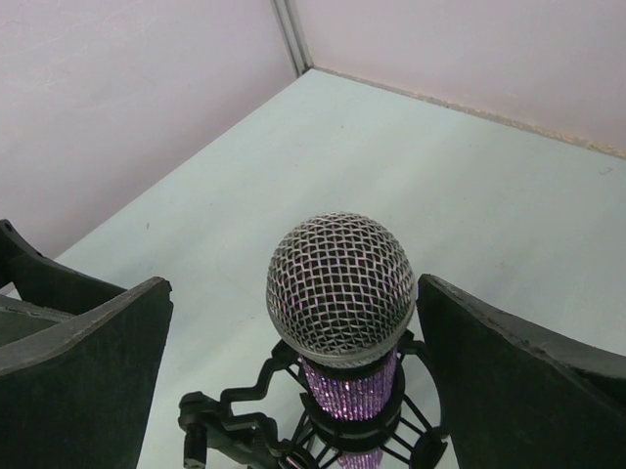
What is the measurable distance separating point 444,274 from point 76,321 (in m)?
0.399

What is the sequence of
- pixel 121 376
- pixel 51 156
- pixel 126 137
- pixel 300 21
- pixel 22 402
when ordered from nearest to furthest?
1. pixel 22 402
2. pixel 121 376
3. pixel 51 156
4. pixel 126 137
5. pixel 300 21

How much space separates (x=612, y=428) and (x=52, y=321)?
0.265 m

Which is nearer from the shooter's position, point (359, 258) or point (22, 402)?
point (22, 402)

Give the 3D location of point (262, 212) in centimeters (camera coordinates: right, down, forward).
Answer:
(-7.1, -3.1, 58.5)

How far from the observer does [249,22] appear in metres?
0.758

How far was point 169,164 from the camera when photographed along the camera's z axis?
2.553 feet

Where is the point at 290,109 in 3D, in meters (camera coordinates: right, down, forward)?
(-0.040, -0.220, 0.743)

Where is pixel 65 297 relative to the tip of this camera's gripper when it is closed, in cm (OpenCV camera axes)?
(-19.3, 3.3, 17.9)

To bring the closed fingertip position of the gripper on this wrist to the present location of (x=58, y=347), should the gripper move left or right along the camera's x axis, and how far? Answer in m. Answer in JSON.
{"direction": "left", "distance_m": 0.044}

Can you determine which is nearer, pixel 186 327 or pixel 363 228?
pixel 363 228

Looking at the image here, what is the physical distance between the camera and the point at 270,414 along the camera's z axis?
397 mm

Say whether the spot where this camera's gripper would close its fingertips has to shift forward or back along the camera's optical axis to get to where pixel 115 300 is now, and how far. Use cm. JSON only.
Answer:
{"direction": "back", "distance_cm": 3.3}

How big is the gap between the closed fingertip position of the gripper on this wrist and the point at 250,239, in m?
0.415

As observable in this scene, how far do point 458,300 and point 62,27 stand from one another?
2.231ft

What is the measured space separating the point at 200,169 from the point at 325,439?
1.847 feet

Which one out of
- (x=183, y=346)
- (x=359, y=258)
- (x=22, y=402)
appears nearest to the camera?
(x=22, y=402)

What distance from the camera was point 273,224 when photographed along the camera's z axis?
566 millimetres

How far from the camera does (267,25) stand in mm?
783

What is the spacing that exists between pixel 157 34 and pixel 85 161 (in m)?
0.238

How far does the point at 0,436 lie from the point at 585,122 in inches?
23.98

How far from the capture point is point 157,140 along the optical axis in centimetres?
74.1

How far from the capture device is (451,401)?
11.9 centimetres

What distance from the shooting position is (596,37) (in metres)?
0.442

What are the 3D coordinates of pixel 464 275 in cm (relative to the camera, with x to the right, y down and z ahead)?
(15.5, 4.2, 43.9)

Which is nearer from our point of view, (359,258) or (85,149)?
(359,258)

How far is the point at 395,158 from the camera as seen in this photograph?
584 mm
